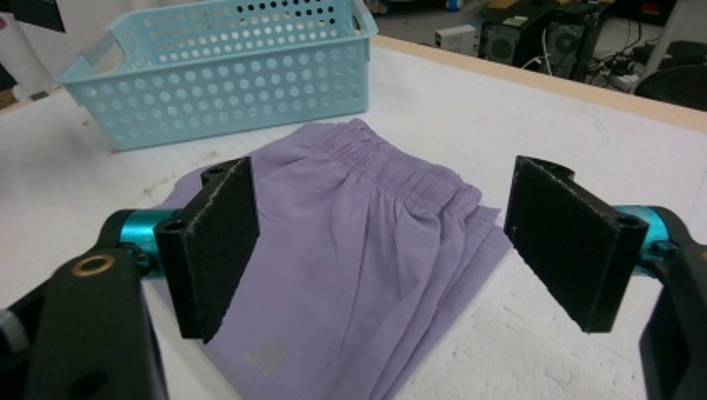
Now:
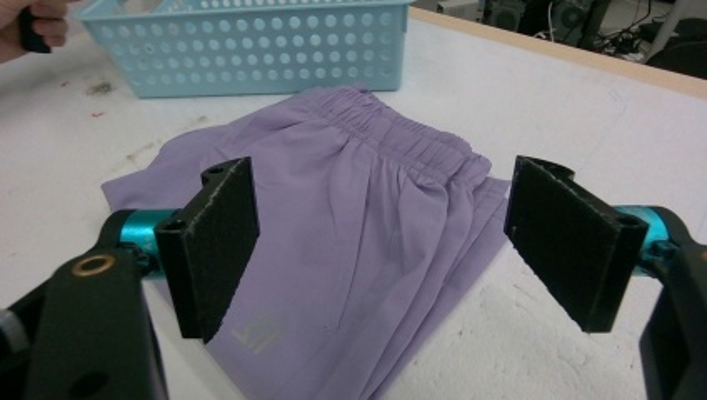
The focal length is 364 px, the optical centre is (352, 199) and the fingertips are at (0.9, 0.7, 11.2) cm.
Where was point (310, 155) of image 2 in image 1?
[314, 189]
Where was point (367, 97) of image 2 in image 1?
[366, 133]
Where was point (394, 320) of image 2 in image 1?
[392, 342]
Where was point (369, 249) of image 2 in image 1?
[368, 275]
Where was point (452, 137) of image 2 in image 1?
[444, 169]
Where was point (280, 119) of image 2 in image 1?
[286, 154]
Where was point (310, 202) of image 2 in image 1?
[314, 232]
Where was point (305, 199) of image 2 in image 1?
[309, 229]
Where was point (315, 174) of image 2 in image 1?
[319, 205]
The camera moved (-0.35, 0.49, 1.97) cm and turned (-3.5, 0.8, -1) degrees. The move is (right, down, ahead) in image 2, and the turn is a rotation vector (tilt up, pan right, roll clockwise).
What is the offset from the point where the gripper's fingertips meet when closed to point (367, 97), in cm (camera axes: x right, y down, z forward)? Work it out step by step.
Same point in image 1: (366, 133)
Lens distortion: small
Corrected for the turn = (366, 133) rotated by (3.5, -0.8, 1) degrees = (362, 110)
Shift in y = 110 - 97 = 13 px
Pixels from centre = 110 - 199 = -89 px
Depth = (focal length * move down - pixels from centre * move ahead) / shift = (364 * 0.49 - (-89) * 1.97) / 13 = (178.36 - (-175.33)) / 13 = 353.69 / 13 = 27.2 cm
Right of the camera = (x - centre x) * depth / focal length = (367 - 352) * 27.2 / 364 = 1.1 cm
Down from the camera = (y - centre y) * depth / focal length = (97 - 199) * 27.2 / 364 = -7.6 cm
Offset = (right, down, depth) - fingertips = (1.1, -7.6, 27.2) - (0.9, 0.7, 11.2) = (0.2, -8.3, 16.0) cm
Would closing now pinch that exact spot? no
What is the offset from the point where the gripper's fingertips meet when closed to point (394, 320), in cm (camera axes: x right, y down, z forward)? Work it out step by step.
Same point in image 1: (392, 342)
Lens distortion: small
Corrected for the turn = (392, 342) rotated by (3.5, -0.8, 1) degrees = (384, 317)
Shift in x = 384 - 394 = -10 px
Pixels from centre = 384 - 352 = 32 px
Depth = (focal length * move right - pixels from centre * move ahead) / shift = (364 * (-0.35) - 32 * 1.97) / (-10) = (-127.4 - 63.04) / (-10) = -190.44 / (-10) = 19.0 cm
Right of the camera = (x - centre x) * depth / focal length = (394 - 352) * 19.0 / 364 = 2.2 cm
Down from the camera = (y - centre y) * depth / focal length = (320 - 199) * 19.0 / 364 = 6.3 cm
Offset = (right, down, depth) - fingertips = (2.2, 6.3, 19.0) - (0.9, 0.7, 11.2) = (1.3, 5.6, 7.8) cm
Would closing now pinch that exact spot? no
